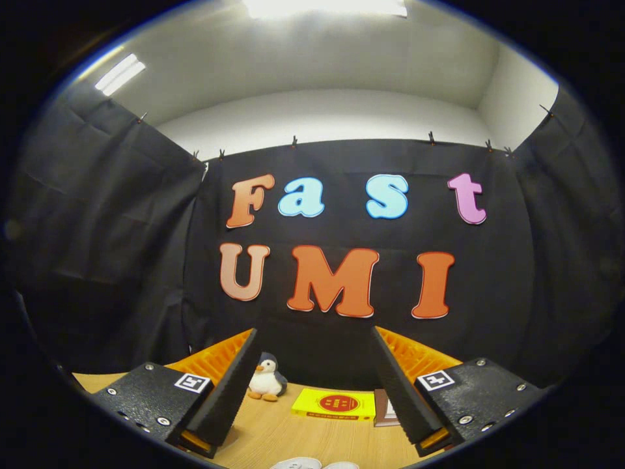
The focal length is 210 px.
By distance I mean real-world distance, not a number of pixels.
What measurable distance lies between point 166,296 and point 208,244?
42.4 centimetres

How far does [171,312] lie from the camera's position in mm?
909

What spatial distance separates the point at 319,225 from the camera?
3.169 feet

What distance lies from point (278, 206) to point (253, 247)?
0.891 feet

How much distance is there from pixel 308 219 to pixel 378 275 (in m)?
0.425

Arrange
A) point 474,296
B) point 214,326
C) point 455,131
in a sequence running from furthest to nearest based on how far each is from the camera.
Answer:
point 455,131 > point 214,326 > point 474,296

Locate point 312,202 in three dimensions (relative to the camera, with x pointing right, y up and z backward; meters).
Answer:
(-0.002, 0.175, -1.020)

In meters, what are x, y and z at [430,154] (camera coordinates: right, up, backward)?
(0.632, 0.507, -0.957)

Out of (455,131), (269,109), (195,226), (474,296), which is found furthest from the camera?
(269,109)

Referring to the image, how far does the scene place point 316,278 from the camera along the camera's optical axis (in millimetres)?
874

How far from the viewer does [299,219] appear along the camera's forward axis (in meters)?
1.007

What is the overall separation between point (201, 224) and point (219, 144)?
1104 mm

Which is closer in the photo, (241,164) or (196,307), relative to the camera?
(196,307)

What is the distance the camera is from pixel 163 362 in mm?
734

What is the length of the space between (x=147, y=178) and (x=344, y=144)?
3.856 feet

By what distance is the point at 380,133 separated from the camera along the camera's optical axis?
1462 millimetres

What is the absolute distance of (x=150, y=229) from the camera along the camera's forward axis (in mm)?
929

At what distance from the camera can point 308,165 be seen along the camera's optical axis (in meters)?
1.124

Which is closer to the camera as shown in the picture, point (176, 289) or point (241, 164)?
point (176, 289)

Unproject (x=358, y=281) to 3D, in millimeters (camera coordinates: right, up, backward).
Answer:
(184, -213, -824)

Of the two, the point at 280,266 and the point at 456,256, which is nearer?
the point at 456,256

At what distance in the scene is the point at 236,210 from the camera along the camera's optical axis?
114.4cm

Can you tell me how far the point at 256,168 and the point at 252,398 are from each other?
133.3 centimetres
